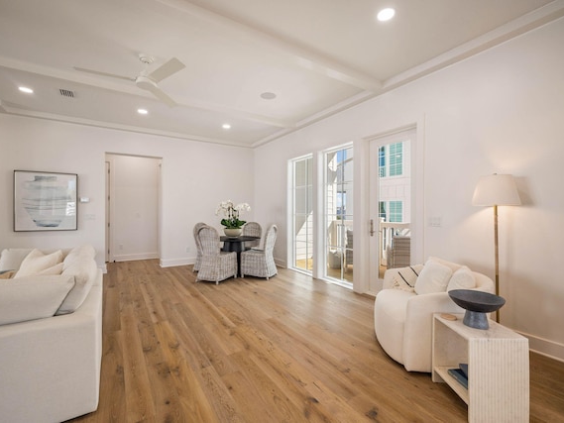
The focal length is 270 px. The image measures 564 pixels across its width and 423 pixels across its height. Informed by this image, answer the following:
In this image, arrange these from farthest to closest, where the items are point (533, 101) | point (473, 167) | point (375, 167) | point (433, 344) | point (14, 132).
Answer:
point (14, 132) → point (375, 167) → point (473, 167) → point (533, 101) → point (433, 344)

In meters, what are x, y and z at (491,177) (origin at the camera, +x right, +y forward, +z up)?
(1.84, 2.34, 0.30)

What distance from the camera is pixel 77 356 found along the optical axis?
166 centimetres

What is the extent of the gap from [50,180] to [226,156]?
340cm

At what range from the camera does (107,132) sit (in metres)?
5.44

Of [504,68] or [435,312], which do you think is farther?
[504,68]

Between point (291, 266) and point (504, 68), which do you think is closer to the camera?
point (504, 68)

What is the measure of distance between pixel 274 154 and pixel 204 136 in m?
1.65

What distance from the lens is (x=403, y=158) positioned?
11.7ft

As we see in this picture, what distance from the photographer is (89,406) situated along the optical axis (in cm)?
169

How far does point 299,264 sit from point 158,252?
12.9 feet

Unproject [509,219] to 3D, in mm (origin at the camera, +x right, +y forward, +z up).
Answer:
(2137, 2481, -74)

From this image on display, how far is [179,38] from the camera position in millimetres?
2684

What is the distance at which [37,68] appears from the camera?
3241mm

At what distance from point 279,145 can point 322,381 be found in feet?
16.2

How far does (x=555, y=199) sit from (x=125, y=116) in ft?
19.8

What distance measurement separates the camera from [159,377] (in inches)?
81.2

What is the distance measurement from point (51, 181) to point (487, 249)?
6.63m

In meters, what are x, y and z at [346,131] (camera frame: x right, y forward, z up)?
(1.03, 4.28, 1.27)

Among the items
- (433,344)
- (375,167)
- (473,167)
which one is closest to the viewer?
(433,344)

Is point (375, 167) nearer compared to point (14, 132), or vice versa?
point (375, 167)

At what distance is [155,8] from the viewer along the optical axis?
2.18m

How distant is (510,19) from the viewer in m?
2.31
